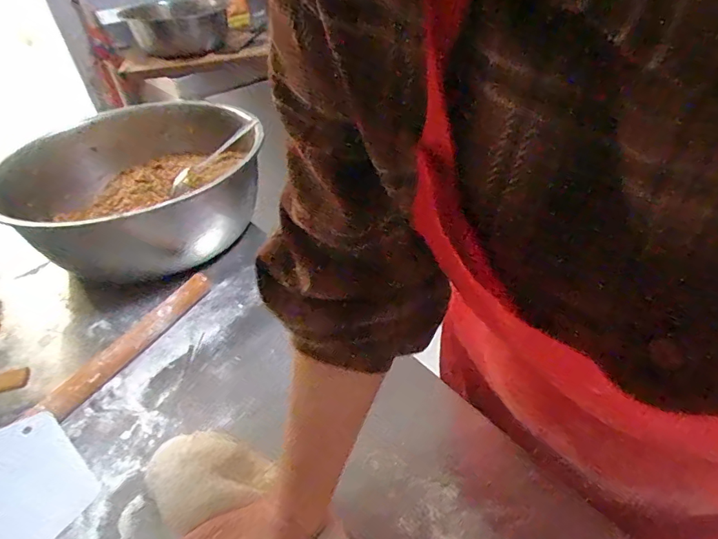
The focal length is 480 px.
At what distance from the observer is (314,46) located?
195 millimetres

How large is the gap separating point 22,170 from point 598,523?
77.9 centimetres

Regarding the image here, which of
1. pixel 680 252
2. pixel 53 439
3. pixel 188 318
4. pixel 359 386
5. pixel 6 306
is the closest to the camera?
pixel 680 252

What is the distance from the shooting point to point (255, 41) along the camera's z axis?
143.5cm

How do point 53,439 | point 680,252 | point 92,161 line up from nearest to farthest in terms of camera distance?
point 680,252, point 53,439, point 92,161

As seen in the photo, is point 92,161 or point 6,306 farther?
point 92,161

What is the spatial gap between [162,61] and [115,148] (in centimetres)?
56.2

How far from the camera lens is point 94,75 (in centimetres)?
159.3

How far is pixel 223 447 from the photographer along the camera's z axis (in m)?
0.423

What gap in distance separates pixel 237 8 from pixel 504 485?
64.12 inches

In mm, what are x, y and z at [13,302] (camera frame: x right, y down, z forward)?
(-489, 48, 720)

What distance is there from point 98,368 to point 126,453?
103 mm

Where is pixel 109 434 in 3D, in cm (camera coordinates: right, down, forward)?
(-24.2, 16.1, 48.7)

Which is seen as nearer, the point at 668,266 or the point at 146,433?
the point at 668,266

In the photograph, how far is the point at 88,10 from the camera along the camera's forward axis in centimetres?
161.9

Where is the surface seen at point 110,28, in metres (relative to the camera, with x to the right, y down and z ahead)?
(-0.710, -0.694, 1.437)

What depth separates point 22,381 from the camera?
526 millimetres

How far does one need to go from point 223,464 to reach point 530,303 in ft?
1.068

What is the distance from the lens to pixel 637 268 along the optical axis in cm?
16.0

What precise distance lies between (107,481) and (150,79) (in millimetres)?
1049

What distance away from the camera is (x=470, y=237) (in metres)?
0.184

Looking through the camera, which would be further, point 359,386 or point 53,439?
point 53,439

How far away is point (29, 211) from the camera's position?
67.8 centimetres
